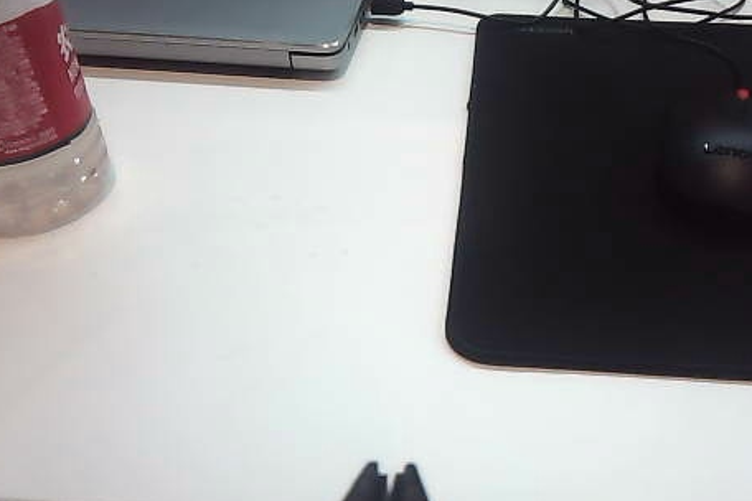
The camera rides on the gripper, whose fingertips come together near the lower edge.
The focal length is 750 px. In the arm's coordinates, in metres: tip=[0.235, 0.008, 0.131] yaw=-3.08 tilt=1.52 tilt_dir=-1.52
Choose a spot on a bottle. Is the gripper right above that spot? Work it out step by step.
Bottle: pixel (0, 58)
Spot straight below the gripper: below the image
Error right in the image ≈ -0.157 m
Error up in the image ≈ 0.188 m
Image right, in the arm's axes = (cos(yaw), sin(yaw)) = (cos(-3.08), sin(-3.08)) = (-0.998, -0.062)
Image up, in the arm's axes = (-sin(yaw), cos(yaw)) = (0.062, -0.998)
Move = error right * image right + error up * image up = -0.157 * (-0.998, -0.062) + 0.188 * (0.062, -0.998) = (0.168, -0.178) m
Goal = tip + move = (0.235, 0.008) + (0.168, -0.178) = (0.403, -0.170) m
Distance to move = sqrt(0.168^2 + (-0.178)^2) = 0.245 m
Lined up (within 0.02 m)? 0.245 >= 0.02, so no
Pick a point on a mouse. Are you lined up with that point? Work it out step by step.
Mouse: pixel (734, 160)
Spot straight below the gripper: below the image
Error right in the image ≈ 0.117 m
Error up in the image ≈ 0.203 m
Image right, in the arm's axes = (cos(yaw), sin(yaw)) = (cos(-3.08), sin(-3.08)) = (-0.998, -0.062)
Image up, in the arm's axes = (-sin(yaw), cos(yaw)) = (0.062, -0.998)
Move = error right * image right + error up * image up = 0.117 * (-0.998, -0.062) + 0.203 * (0.062, -0.998) = (-0.104, -0.210) m
Goal = tip + move = (0.235, 0.008) + (-0.104, -0.210) = (0.131, -0.202) m
Distance to move = sqrt((-0.104)^2 + (-0.210)^2) = 0.234 m
Lined up (within 0.02 m)? 0.234 >= 0.02, so no
